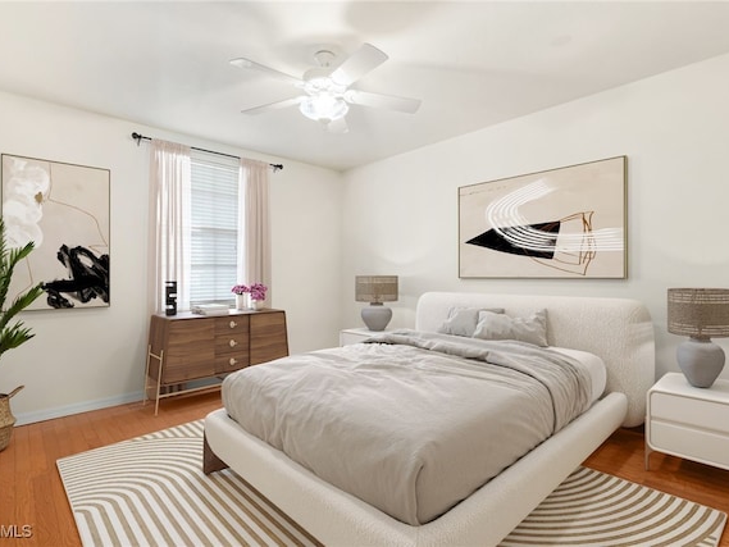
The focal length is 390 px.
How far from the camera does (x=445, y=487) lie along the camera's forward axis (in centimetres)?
138

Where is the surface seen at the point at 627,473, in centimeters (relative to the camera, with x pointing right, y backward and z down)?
(158, -240, 121)

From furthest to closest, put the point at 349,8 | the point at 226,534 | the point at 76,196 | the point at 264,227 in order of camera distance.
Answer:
the point at 264,227 > the point at 76,196 > the point at 349,8 > the point at 226,534

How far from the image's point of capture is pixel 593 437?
2.28 metres

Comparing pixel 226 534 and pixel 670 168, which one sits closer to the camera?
pixel 226 534

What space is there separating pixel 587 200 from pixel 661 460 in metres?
1.91

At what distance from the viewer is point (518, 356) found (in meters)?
2.51

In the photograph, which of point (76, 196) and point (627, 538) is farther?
point (76, 196)

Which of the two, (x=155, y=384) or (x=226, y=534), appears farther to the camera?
(x=155, y=384)

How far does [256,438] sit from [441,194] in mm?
3142

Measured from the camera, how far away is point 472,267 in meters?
3.94

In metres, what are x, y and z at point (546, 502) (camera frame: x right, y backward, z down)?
(0.96, -2.10, 1.21)

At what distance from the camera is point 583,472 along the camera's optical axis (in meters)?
2.43

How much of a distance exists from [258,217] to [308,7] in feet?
8.83

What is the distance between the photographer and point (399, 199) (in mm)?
4689

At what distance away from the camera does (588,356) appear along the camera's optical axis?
9.19ft

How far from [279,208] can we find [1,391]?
3076 mm

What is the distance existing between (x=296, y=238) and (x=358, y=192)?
1.04m

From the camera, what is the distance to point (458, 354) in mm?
2636

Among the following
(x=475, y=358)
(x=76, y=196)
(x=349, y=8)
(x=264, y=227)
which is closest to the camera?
(x=349, y=8)

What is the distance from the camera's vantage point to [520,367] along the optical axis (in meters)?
2.27

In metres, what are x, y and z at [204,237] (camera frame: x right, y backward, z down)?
(-1.73, -4.17, -0.39)

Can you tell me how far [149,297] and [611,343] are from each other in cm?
396
